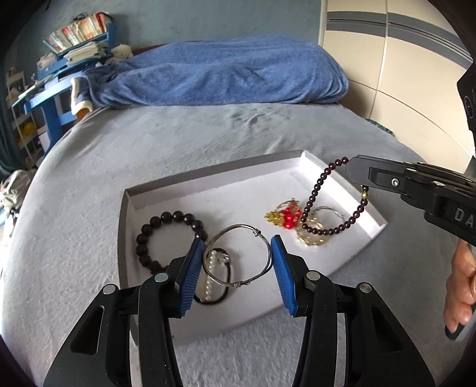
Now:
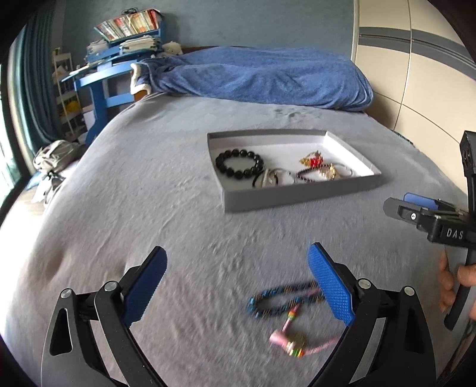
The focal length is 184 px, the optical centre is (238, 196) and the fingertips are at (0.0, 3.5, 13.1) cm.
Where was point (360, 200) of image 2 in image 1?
[358, 274]
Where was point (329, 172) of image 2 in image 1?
[312, 236]
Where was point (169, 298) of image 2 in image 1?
out of view
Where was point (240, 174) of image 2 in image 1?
[170, 270]
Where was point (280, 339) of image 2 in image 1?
out of view
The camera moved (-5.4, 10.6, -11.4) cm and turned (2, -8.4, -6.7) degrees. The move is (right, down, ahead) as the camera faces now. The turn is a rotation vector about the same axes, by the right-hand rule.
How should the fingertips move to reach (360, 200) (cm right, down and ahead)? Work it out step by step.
In image 1: (358, 274)
Lens distortion: too large to triangulate
Estimated depth ≈ 25.6 cm
Right of the camera ≈ 20.3 cm
Down from the camera ≈ 0.7 cm
From the fingertips = (right, down, depth) − fingertips = (20.3, 0.7, 25.6) − (0.0, 3.5, 13.1) = (20.3, -2.8, 12.5) cm
If I closed now, would that point be between the fingertips? no
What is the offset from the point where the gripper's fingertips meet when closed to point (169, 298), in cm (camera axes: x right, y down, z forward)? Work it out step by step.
In image 1: out of view, so can't triangulate
Estimated depth ≈ 14.3 cm
Right of the camera ≈ -6.4 cm
Down from the camera ≈ 9.4 cm
From the fingertips = (right, down, depth) − fingertips = (-6.4, 9.4, 14.3) − (0.0, 3.5, 13.1) = (-6.4, 5.9, 1.2) cm
If I closed now, would that point be between the fingertips? no
